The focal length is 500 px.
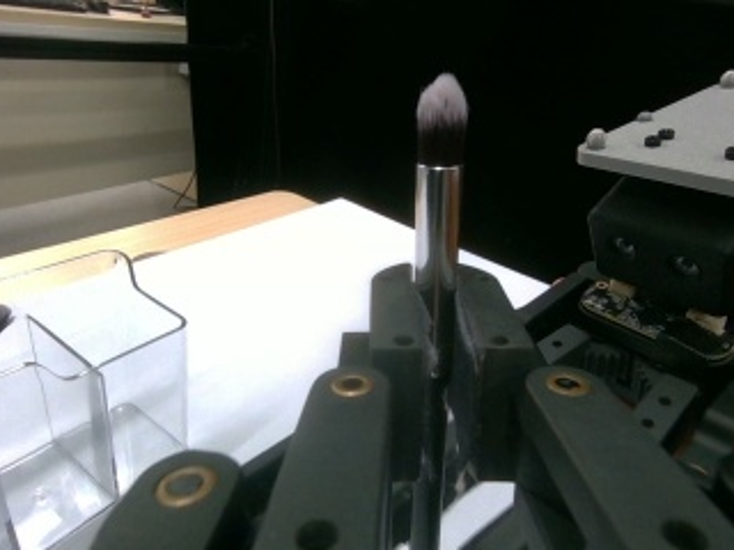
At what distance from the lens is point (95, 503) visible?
228 mm

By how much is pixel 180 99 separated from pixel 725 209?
5.844ft

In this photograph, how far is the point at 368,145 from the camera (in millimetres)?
1326

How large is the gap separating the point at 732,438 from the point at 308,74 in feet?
4.697

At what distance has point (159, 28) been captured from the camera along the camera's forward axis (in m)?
1.458

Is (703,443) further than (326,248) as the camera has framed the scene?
No

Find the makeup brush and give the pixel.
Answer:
(439, 218)

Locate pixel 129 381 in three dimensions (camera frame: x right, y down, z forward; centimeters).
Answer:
(-10.1, 4.6, 21.6)

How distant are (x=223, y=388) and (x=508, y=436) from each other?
0.269 m

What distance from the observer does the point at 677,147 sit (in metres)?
0.148

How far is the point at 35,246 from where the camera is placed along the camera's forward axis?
1.595 metres

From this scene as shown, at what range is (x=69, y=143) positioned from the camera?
4.702ft

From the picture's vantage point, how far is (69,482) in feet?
0.690

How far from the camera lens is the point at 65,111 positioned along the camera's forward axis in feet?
4.546

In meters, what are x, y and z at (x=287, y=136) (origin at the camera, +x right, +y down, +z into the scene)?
(-0.237, -0.419, 1.511)

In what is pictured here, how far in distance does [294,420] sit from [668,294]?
21.9cm

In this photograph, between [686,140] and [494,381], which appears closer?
[494,381]

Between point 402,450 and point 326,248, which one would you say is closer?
point 402,450
